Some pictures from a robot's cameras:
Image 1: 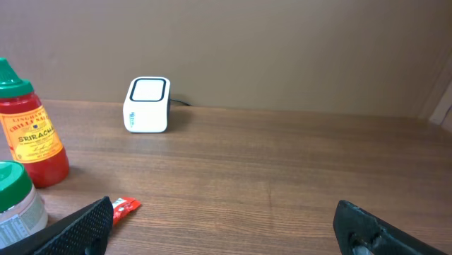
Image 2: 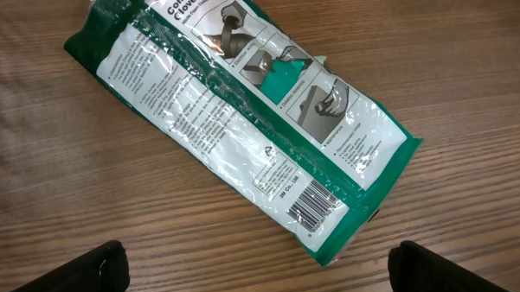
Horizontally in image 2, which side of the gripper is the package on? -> Right
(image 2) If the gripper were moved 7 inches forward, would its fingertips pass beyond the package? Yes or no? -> Yes
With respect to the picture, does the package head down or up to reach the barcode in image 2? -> Down
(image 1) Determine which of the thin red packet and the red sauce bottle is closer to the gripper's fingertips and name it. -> The thin red packet
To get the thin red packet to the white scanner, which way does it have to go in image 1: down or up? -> Up
